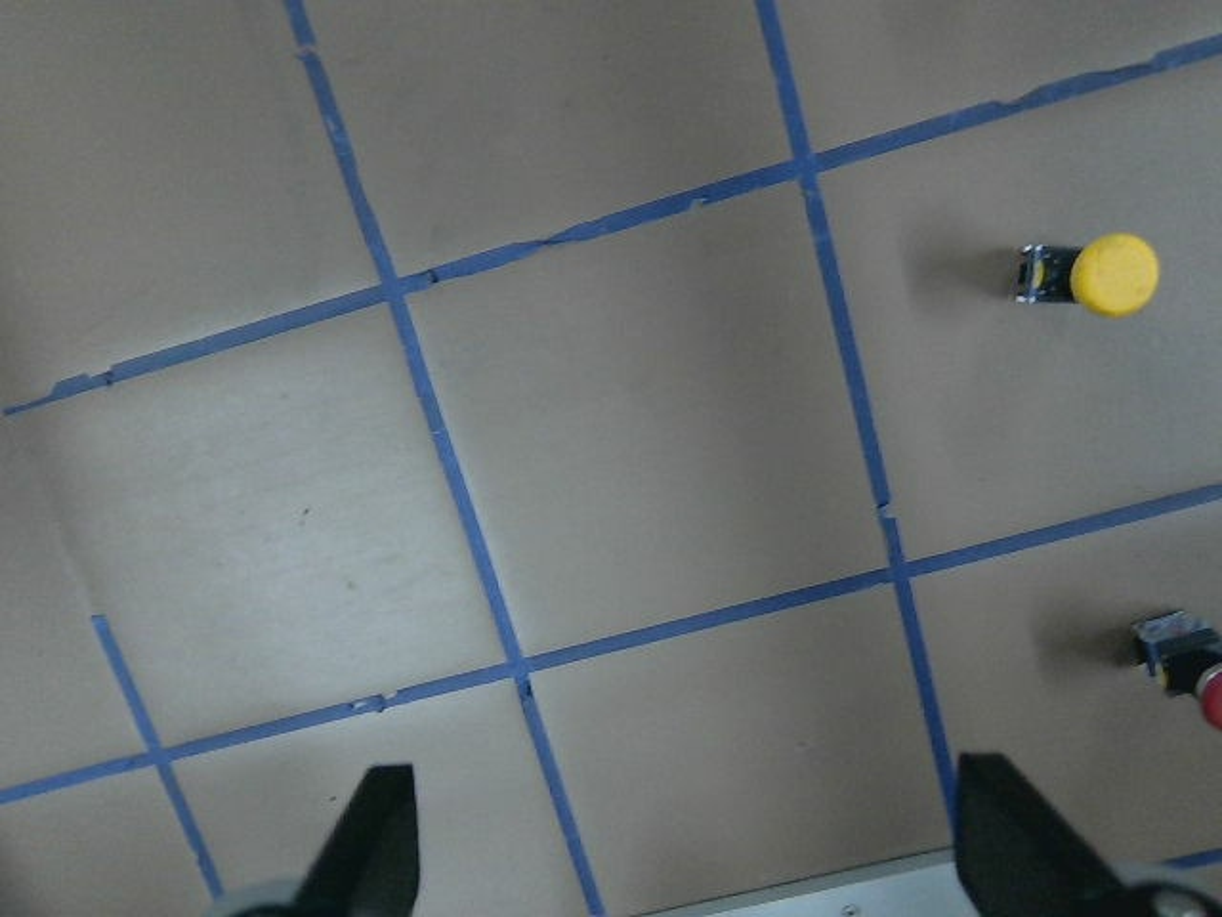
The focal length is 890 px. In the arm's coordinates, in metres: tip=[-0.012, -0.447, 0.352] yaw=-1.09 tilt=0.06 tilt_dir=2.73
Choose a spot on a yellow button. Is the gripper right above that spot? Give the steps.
Yellow button: at (1114, 277)
Going straight down, the gripper lands at: (668, 463)
Error right in the picture ~ 0.207 m
Error up in the picture ~ 0.097 m
Picture right, in the arm's axes = (cos(yaw), sin(yaw)) = (cos(-1.09), sin(-1.09)) = (0.462, -0.887)
Picture up, in the arm's axes = (-sin(yaw), cos(yaw)) = (0.887, 0.462)
Move = error right * picture right + error up * picture up = 0.207 * (0.462, -0.887) + 0.097 * (0.887, 0.462) = (0.182, -0.139) m
Target = tip + move = (-0.012, -0.447) + (0.182, -0.139) = (0.170, -0.586) m
Distance to move = sqrt(0.182**2 + (-0.139)**2) = 0.229 m
Lined up (within 0.02 m)? 0.229 >= 0.02, so no
